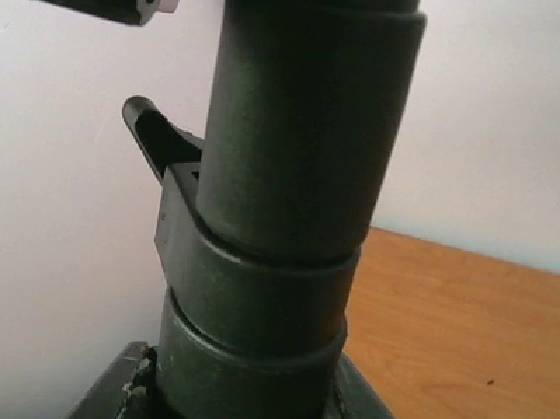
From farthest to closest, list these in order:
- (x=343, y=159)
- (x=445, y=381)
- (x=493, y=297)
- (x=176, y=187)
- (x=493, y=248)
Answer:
(x=493, y=248), (x=493, y=297), (x=445, y=381), (x=176, y=187), (x=343, y=159)

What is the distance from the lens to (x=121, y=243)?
749 mm

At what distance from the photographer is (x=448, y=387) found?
1.813 feet

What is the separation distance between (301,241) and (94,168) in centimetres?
68.7

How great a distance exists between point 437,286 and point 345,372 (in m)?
0.625

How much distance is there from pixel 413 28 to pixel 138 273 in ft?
2.469

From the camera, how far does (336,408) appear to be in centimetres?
8.1

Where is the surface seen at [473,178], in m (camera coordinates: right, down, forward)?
(0.225, -0.037, 0.663)

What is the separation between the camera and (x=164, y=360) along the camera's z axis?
82 millimetres

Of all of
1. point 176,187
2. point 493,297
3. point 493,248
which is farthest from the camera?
point 493,248

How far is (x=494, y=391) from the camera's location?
0.533 meters

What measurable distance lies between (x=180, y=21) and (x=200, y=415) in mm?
739

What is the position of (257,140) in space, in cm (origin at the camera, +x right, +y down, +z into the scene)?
(-0.3, -0.8, 6.4)

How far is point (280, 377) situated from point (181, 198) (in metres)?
0.029

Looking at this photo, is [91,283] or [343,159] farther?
[91,283]

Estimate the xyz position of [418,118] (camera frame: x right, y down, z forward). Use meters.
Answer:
(0.166, -0.111, 0.675)

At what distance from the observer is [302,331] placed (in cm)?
7.4

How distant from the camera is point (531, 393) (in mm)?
521

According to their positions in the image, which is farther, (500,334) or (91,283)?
(91,283)

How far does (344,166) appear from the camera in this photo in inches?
2.56

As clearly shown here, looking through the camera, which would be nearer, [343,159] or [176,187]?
[343,159]

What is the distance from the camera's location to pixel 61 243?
0.695 meters
